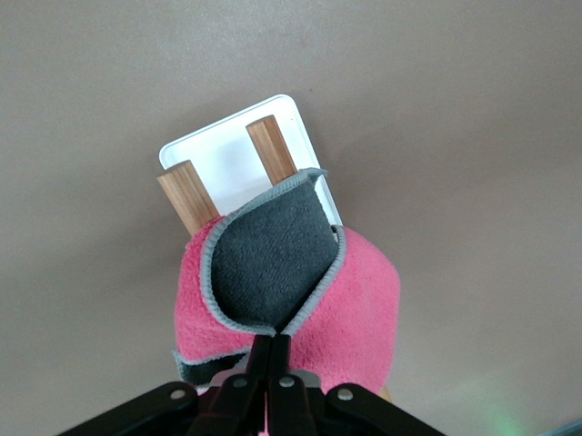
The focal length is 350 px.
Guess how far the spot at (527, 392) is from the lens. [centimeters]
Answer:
About 43.3 centimeters.
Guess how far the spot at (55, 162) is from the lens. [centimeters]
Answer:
About 24.8 centimeters.
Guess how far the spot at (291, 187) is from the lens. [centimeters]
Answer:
About 16.7 centimeters.
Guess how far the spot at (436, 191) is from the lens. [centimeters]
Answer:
About 30.7 centimeters.
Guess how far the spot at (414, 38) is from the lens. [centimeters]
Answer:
About 25.7 centimeters.
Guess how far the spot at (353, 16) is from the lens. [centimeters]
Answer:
About 24.5 centimeters.
